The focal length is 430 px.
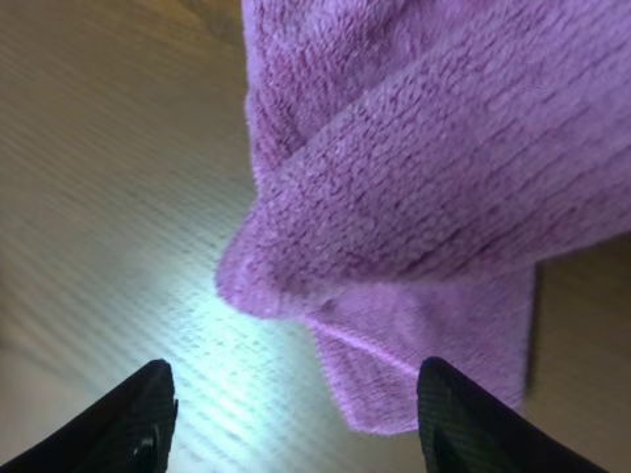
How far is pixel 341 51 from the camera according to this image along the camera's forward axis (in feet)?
0.499

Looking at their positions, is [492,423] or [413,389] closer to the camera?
[492,423]

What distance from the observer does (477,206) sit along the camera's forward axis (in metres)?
0.121

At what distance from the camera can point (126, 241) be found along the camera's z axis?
0.198 m

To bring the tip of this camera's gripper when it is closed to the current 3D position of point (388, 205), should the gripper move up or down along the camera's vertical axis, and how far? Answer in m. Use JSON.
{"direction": "up", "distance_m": 0.043}

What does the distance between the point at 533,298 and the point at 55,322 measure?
8.65 inches

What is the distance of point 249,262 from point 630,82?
0.114 metres

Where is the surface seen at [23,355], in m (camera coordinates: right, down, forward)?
(-0.156, 0.063, 0.216)

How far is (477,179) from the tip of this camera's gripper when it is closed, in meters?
0.075

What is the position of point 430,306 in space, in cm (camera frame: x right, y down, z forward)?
(4.4, 2.7, 16.6)

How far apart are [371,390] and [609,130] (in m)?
0.119

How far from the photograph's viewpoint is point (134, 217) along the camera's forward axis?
0.642 feet

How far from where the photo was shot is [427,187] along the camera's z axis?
0.122m

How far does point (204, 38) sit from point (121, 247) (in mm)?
103

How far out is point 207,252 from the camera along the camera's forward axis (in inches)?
7.44

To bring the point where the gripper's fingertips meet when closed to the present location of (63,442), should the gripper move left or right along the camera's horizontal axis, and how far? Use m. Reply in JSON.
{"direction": "left", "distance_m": 0.030}

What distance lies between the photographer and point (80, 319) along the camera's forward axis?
0.207 m

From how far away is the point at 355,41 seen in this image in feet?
0.497

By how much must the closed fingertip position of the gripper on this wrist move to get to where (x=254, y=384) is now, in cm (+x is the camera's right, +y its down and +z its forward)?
(-2.2, 3.1, 9.4)

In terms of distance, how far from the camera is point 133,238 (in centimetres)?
19.7

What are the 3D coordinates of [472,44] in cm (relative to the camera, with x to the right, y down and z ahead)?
(4.2, -5.1, 11.5)

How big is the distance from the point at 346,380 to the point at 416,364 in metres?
0.028

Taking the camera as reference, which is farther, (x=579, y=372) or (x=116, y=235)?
(x=116, y=235)

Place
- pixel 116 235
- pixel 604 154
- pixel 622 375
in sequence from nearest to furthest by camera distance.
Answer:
pixel 604 154
pixel 622 375
pixel 116 235

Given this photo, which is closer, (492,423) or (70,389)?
(492,423)

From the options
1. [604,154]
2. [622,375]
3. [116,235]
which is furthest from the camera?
[116,235]

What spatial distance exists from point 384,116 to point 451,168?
0.023 meters
